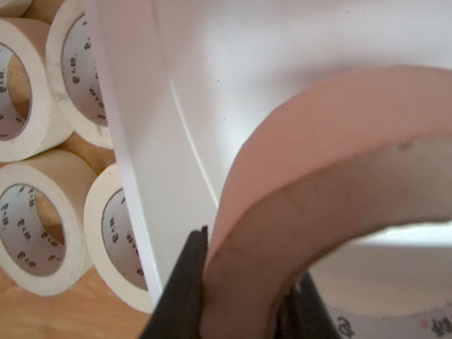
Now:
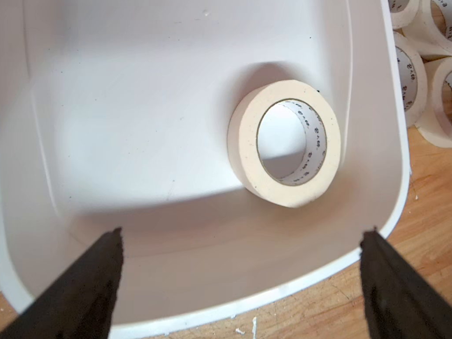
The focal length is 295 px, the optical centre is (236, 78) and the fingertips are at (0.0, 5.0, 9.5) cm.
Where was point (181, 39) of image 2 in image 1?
[367, 7]
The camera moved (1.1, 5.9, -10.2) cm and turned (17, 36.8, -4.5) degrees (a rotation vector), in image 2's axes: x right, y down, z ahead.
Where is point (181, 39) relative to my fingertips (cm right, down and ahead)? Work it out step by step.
Match in image 1: (367, 7)
Lens distortion: small
With the camera's turn undone = (367, 7) rotated by (-17, -36.8, 4.5) degrees = (168, 103)
Parallax in y = 103 - 39 = 64 px
Pixels from centre = 103 - 78 = 25 px
Depth = (focal length * move down - pixels from centre * move ahead) / parallax = (295 * 5.9 - 25 * (-10.2)) / 64 = (1740.5 - (-255)) / 64 = 1995.5 / 64 = 31.2 cm
Right of the camera ≈ -5.8 cm
Down from the camera ≈ -3.9 cm
From the fingertips = (right, down, depth) - fingertips = (-5.8, -3.9, 31.2) - (0.0, 5.0, 9.5) = (-5.8, -8.9, 21.7) cm
If I closed now, would that point be between the fingertips? no
